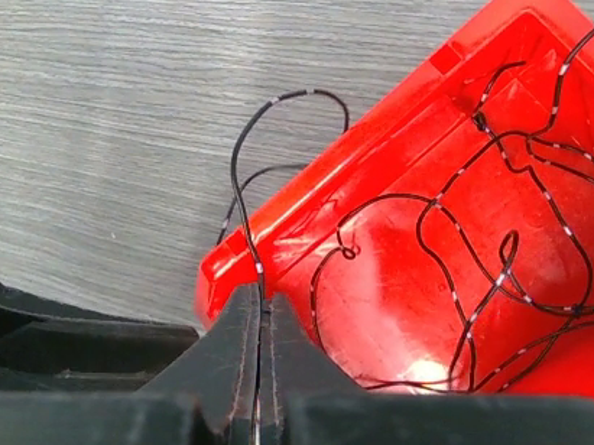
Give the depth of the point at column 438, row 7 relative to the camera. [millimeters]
249 mm

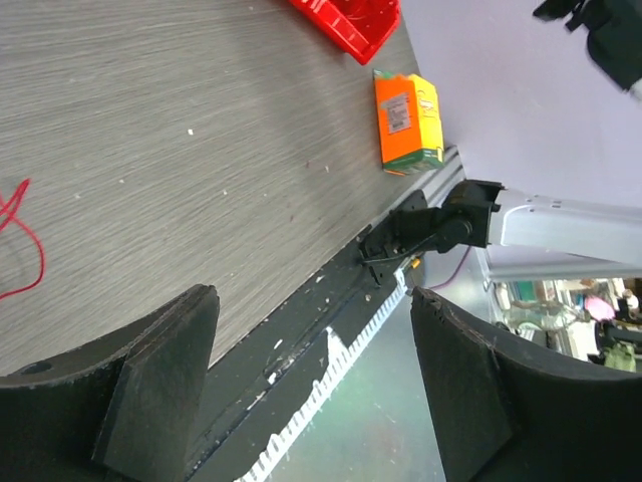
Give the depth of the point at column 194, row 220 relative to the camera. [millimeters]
346 mm

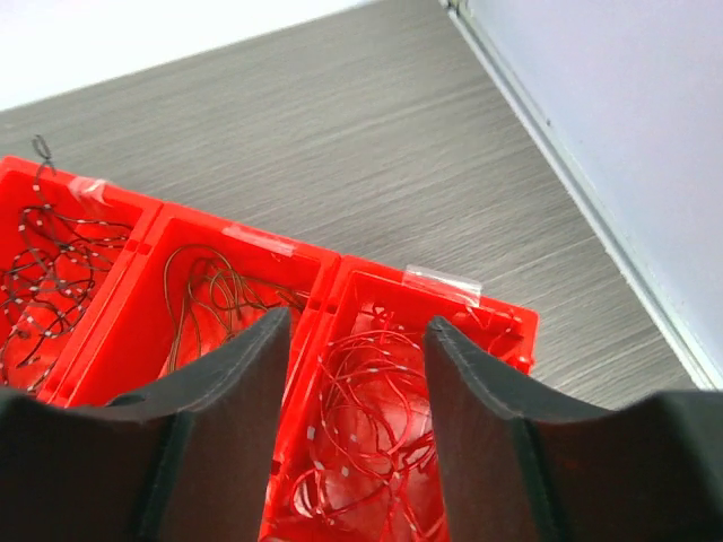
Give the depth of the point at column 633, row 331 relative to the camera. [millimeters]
327 mm

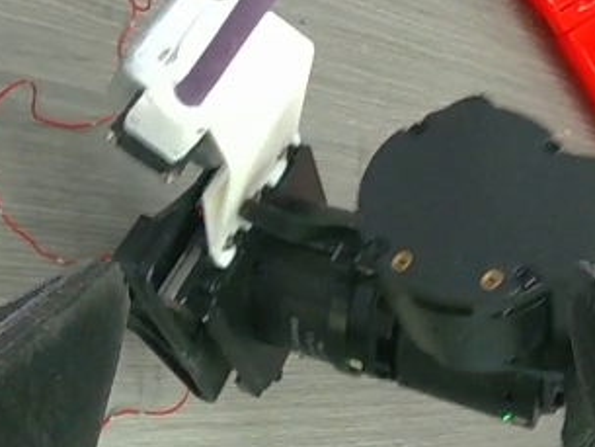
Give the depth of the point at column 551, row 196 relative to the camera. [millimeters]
176 mm

